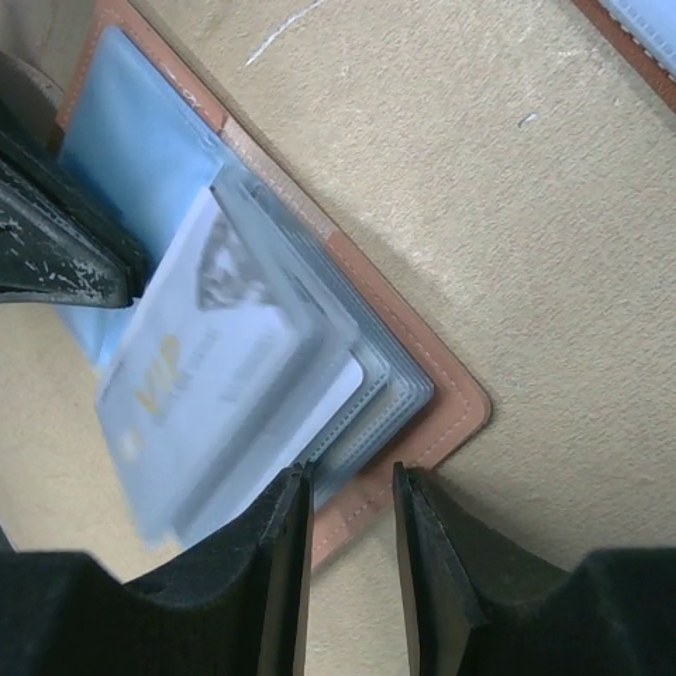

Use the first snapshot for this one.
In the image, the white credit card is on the left.
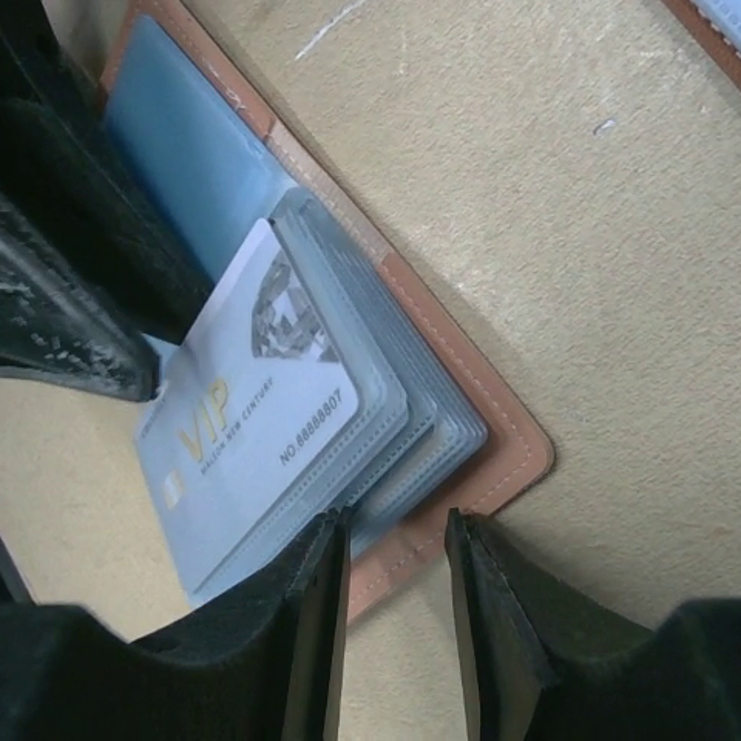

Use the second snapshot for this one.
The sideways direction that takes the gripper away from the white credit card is right.
